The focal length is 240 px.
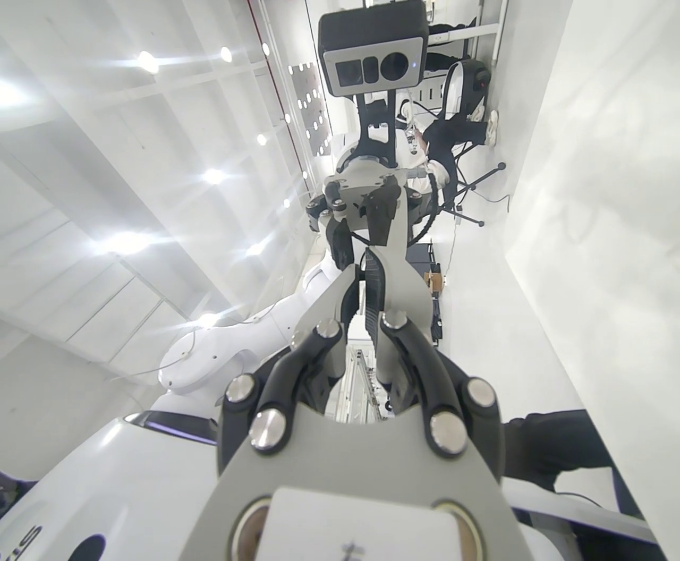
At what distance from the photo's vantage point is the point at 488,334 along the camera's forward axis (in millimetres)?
2325

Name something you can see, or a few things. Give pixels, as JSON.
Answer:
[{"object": "zip tie", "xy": [358, 239]}]

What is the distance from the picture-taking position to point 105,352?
3355 millimetres

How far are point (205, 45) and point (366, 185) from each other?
5971 mm

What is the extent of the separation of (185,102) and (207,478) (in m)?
5.137

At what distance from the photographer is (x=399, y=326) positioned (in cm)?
8.2

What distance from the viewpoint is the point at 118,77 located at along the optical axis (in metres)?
3.140

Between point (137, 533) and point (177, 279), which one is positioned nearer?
point (137, 533)

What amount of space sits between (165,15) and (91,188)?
2.835m

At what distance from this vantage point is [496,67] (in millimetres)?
2131

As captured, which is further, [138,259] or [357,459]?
[138,259]

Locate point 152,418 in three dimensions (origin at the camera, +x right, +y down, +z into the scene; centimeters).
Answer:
(-30.2, 22.7, 34.5)

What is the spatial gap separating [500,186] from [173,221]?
435.5 centimetres

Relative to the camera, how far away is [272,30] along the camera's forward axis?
5012 mm

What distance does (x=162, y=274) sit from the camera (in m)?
3.841

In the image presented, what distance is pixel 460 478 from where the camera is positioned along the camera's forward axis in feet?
0.168

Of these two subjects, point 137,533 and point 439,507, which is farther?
point 137,533

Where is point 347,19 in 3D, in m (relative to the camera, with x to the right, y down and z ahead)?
(-0.007, -0.142, 0.139)
